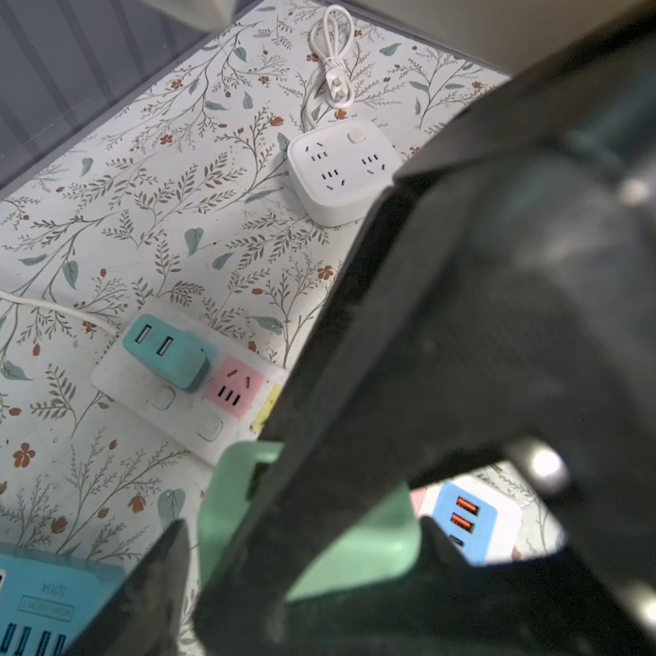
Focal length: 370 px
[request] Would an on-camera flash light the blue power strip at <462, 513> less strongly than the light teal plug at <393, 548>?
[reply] yes
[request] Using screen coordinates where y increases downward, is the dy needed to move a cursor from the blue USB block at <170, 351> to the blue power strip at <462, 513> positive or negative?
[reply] positive
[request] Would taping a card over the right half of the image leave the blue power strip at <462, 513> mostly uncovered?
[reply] no
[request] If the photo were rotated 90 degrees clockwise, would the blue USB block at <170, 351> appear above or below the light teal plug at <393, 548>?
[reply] above
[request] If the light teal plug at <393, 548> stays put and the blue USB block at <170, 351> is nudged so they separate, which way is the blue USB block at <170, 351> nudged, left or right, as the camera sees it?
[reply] left
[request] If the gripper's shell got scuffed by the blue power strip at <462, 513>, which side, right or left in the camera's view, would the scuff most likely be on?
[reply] right
